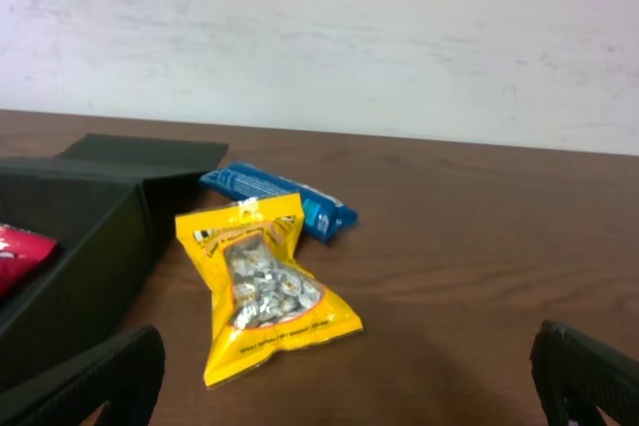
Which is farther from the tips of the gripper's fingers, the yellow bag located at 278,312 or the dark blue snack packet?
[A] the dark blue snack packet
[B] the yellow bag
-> A
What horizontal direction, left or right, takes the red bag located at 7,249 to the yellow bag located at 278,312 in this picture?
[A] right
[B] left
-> A
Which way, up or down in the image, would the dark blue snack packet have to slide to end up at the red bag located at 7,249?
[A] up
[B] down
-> B
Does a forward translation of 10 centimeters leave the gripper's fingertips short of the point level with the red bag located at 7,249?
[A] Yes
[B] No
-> A
